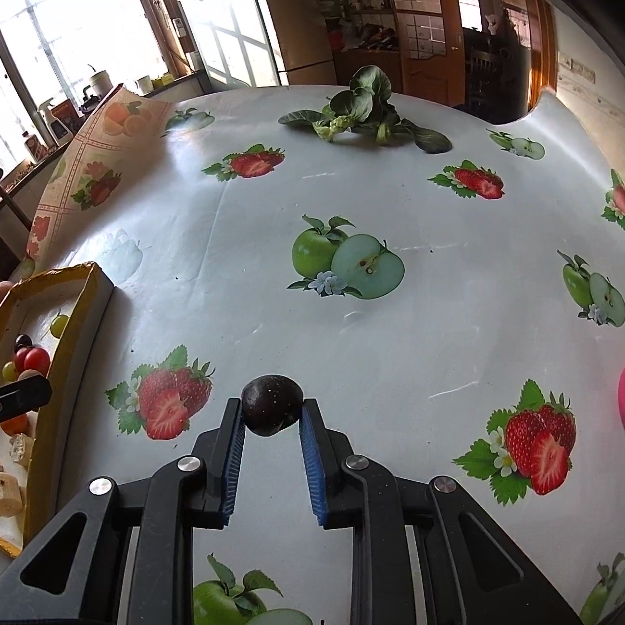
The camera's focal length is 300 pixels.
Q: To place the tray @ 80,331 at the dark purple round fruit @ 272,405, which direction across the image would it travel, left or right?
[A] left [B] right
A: B
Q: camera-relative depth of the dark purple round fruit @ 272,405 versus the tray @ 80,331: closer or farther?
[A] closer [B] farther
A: A
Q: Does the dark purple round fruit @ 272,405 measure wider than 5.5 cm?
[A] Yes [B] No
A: B
